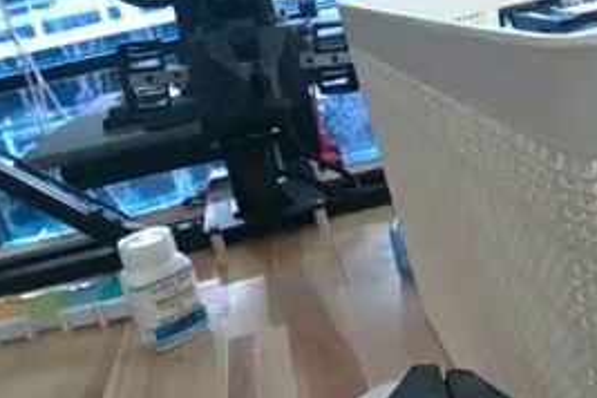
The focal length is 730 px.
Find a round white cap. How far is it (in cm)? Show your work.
Pixel: (150, 247)
Edge pixels: (121, 258), (174, 240)
Span in the image = √((174 − 121)² + (258 − 240)²) = 56 px
True span ≈ 4.0 cm
Depth = focal length × true span ÷ span in the image = 730 × 4.0 ÷ 56 = 52.1 cm
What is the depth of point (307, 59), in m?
0.593
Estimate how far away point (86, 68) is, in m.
3.744
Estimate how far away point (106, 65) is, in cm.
375.7
